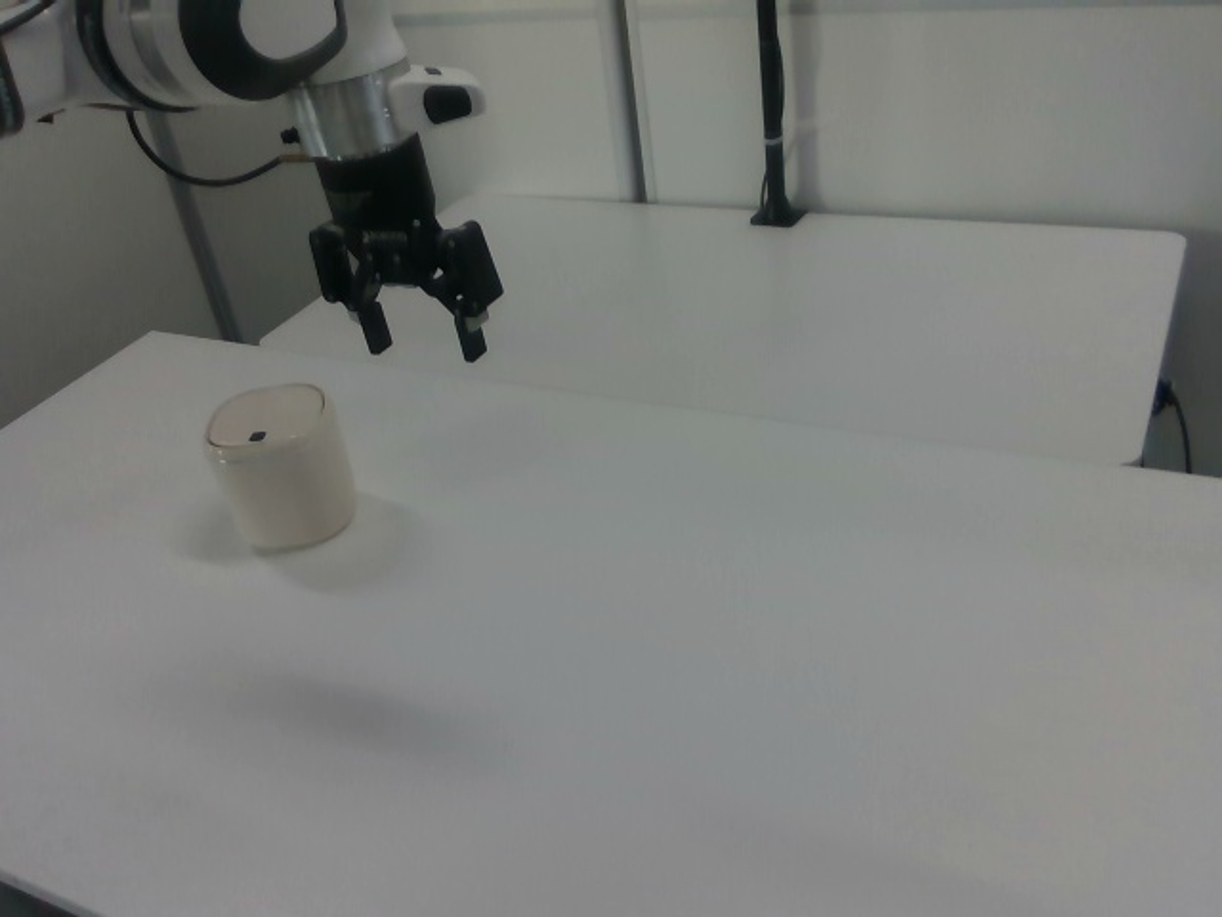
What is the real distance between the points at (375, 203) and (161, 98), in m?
0.15
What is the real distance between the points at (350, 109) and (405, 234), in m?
0.10
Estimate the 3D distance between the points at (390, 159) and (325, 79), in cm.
6.7
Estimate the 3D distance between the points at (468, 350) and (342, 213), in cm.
13.3
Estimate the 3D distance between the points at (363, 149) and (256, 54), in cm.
12.5
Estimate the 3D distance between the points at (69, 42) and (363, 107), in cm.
17.6
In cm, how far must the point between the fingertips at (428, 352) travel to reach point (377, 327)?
4.7
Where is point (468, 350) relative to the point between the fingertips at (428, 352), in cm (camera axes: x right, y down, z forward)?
3.5, 0.2, -3.7
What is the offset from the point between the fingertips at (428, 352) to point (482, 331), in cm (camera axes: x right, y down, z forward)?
4.5, -1.2, -3.7
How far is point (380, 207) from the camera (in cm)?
79.6
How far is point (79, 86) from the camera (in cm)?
71.3
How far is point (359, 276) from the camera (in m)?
0.86
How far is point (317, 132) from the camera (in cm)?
76.7
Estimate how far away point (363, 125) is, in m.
0.76
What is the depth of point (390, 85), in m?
0.76
